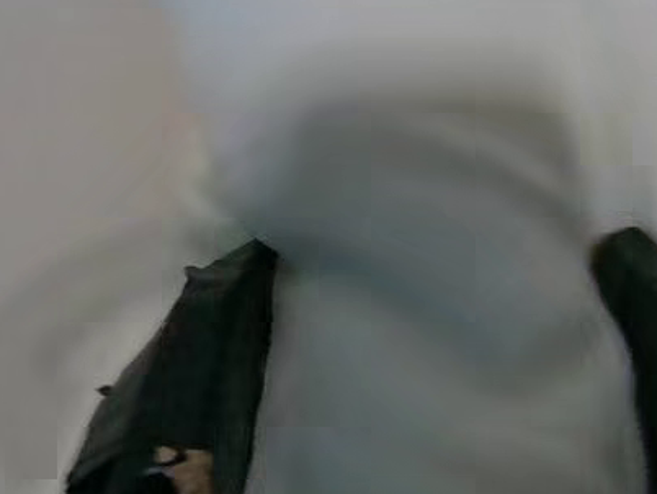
How far does pixel [232, 349] lie from the point of view of this shot? Answer in centimeters. -> 7.9
Quick check: how far is pixel [107, 491] from pixel [474, 102]? Answer in centimeters. -> 5.7
For this image, determine the depth of pixel [474, 102]. Answer in centimeters. -> 8.0
Camera-to-pixel [598, 324] range? Answer in centimeters. -> 8.5
